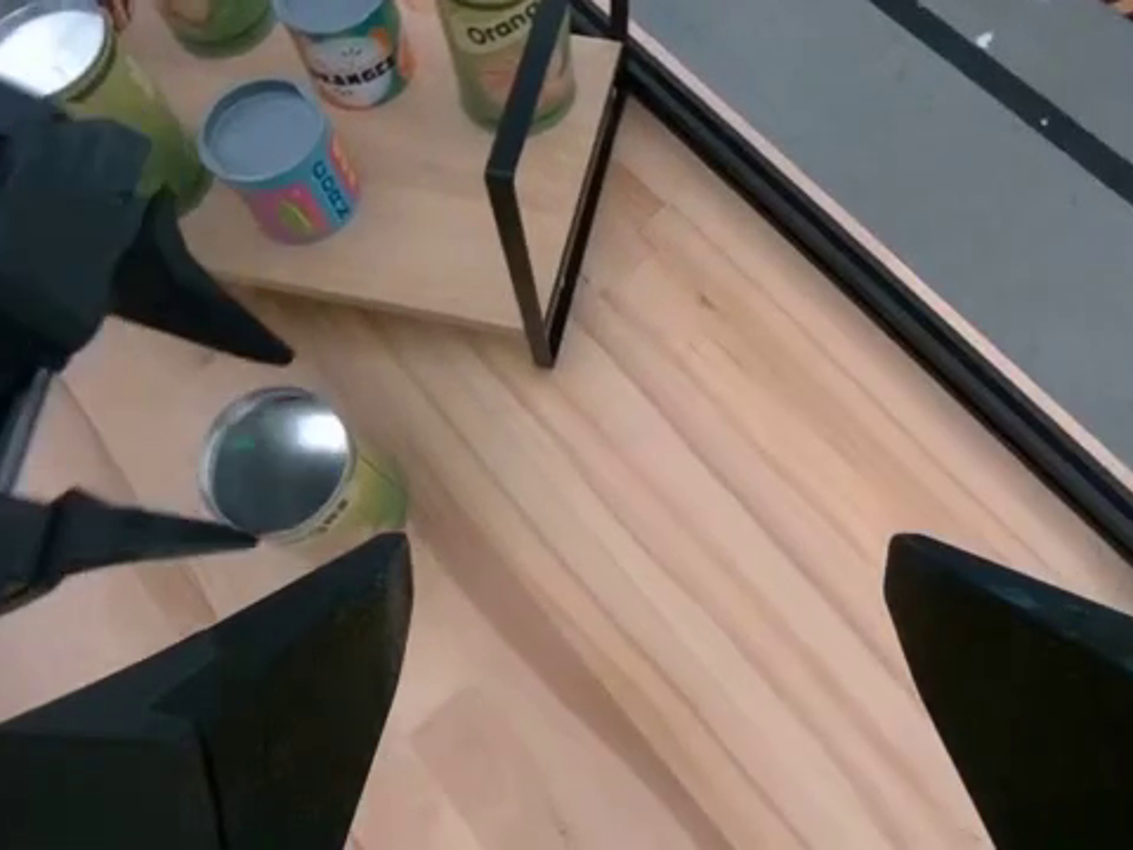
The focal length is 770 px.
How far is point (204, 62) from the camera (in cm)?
47.1
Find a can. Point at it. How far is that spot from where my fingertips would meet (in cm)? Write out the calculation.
Where the fingertips would meet: pixel (663, 561), depth: about 10.9 cm
Can: pixel (267, 140), depth: about 38.6 cm
Forward = object depth - fingertip depth = 38.6 - 10.9 = 27.7 cm
Right of the fingertips: about -17.2 cm
Down from the fingertips: about -16.5 cm
Straight-line distance = sqrt(forward^2 + right^2 + down^2) = sqrt(27.7^2 + (-17.2)^2 + (-16.5)^2) = 36.5 cm
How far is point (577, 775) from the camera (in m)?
0.379
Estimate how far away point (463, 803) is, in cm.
37.7
